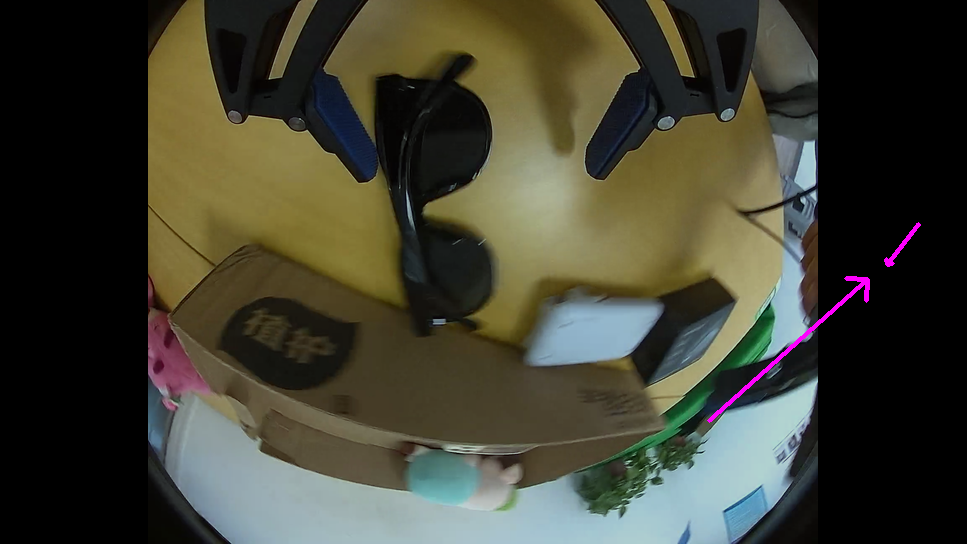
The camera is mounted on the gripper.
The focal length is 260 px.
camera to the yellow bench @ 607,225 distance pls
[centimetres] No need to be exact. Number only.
15
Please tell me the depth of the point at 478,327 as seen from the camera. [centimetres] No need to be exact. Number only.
19
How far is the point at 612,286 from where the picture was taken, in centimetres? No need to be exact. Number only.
18
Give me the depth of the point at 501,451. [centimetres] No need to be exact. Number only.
34
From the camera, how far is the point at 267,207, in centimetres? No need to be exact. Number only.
12
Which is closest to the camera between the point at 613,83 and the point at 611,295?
point at 613,83
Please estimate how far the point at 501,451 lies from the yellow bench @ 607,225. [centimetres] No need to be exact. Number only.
41
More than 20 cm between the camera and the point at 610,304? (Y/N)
N
